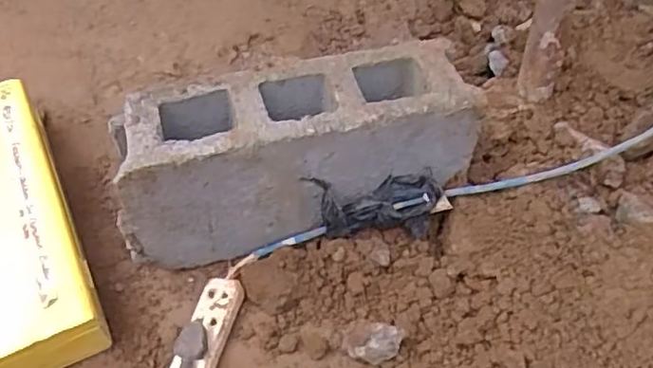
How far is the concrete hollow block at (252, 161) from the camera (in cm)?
72.3
